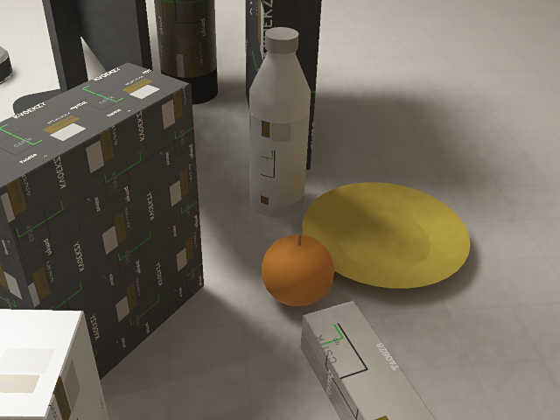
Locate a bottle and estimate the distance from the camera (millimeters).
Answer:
(278, 128), 580 millimeters

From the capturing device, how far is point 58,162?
362 mm

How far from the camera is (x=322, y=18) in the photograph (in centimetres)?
110.3

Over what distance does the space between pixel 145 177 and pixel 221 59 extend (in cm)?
55.8

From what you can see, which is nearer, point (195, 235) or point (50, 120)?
point (50, 120)

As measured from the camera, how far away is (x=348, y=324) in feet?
1.565

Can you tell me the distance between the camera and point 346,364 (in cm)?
44.6

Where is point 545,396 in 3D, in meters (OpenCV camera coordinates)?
(0.204, 0.143, 0.476)

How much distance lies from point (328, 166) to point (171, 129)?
0.313 metres

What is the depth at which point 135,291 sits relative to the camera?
47.4 cm

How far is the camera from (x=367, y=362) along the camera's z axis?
1.470ft

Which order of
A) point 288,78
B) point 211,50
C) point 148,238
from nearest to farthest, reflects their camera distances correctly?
point 148,238 → point 288,78 → point 211,50

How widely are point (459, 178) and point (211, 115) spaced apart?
1.065 ft

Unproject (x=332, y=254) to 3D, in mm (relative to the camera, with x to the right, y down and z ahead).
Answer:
(49, 42, 584)

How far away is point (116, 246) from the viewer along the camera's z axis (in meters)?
0.435

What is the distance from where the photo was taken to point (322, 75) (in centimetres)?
91.8

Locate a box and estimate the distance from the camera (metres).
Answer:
(102,207), 0.408 metres

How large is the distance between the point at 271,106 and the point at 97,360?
10.43 inches

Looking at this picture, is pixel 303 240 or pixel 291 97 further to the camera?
pixel 291 97
